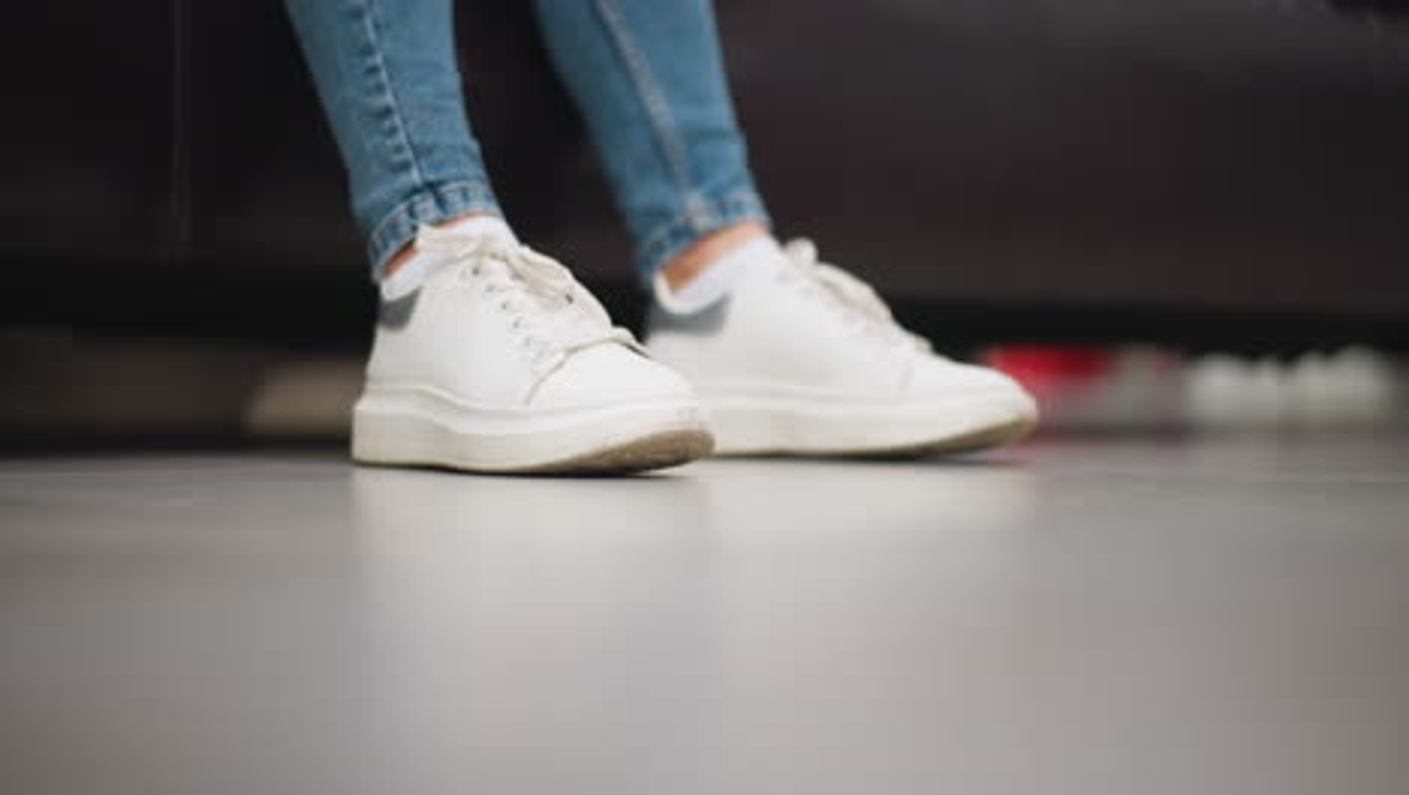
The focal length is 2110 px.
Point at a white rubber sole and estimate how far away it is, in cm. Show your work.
Position in the image: (525, 435)
Opposite edges: (353, 429), (712, 441)
Size in pixels = √((712 − 353)² + (441 − 429)²) = 359 px
True size ≈ 21.0 cm
Distance = focal length × true size ÷ size in pixels = 2110 × 21.0 ÷ 359 = 123.4 cm
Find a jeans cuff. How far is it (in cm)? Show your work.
Position in the image: (429, 215)
Opposite edges: (368, 248), (486, 185)
Size in pixels = √((486 − 368)² + (248 − 185)²) = 134 px
True size ≈ 8.3 cm
Distance = focal length × true size ÷ size in pixels = 2110 × 8.3 ÷ 134 = 130.7 cm
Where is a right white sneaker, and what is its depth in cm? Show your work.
Position in the image: (826, 368)
Opposite edges: (651, 317), (1031, 429)
Size in pixels = √((1031 − 651)² + (429 − 317)²) = 396 px
True size ≈ 26.9 cm
Distance = focal length × true size ÷ size in pixels = 2110 × 26.9 ÷ 396 = 143.3 cm
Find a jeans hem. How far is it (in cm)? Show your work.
Position in the image: (696, 227)
Opposite edges: (636, 260), (757, 197)
Size in pixels = √((757 − 636)² + (260 − 197)²) = 136 px
True size ≈ 9.3 cm
Distance = focal length × true size ÷ size in pixels = 2110 × 9.3 ÷ 136 = 144.3 cm
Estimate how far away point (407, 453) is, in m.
1.326
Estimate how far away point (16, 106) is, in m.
1.439
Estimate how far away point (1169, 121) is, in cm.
184.2
